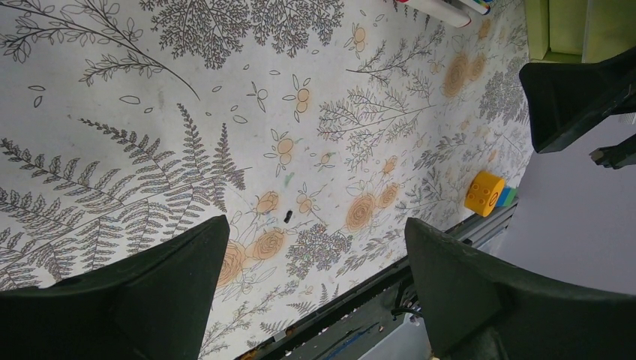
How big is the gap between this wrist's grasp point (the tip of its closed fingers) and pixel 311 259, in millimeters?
163

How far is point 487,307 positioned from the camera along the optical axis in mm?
77

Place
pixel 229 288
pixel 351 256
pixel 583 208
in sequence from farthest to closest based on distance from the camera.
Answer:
pixel 583 208 > pixel 351 256 > pixel 229 288

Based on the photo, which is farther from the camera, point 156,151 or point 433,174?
point 433,174

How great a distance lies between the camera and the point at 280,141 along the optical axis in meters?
0.221

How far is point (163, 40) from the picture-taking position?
153mm

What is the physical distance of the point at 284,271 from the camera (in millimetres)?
284

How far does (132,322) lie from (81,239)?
121mm

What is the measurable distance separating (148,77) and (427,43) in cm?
22.9

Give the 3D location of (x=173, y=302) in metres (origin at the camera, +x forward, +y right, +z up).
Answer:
(0.095, -0.043, -0.035)

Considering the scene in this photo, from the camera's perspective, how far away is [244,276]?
254mm

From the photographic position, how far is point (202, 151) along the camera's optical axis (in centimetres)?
18.8

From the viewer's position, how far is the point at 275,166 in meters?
0.228

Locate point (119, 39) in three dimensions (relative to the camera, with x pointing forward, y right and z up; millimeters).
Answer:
(141, -89, 64)

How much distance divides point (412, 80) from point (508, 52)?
0.187 meters

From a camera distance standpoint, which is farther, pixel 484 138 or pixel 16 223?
pixel 484 138

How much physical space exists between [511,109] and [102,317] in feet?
1.746

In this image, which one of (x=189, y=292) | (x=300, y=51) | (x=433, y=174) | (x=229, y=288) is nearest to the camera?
(x=189, y=292)

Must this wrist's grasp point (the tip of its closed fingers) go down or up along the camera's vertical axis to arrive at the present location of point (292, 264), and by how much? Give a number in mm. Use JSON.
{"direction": "down", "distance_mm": 53}

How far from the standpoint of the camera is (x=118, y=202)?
0.557 feet

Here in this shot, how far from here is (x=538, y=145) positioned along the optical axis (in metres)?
0.232

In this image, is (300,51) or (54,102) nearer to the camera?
(54,102)

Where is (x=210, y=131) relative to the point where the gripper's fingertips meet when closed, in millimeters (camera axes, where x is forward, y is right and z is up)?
(37, -61, 49)

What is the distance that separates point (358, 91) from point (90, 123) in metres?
0.177

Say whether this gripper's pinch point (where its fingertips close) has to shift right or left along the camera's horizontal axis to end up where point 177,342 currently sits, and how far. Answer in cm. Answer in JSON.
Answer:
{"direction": "left", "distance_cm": 4.1}

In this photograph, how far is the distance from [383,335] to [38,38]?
1.703ft

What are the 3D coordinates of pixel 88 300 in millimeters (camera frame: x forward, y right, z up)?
(61, -44, -22)
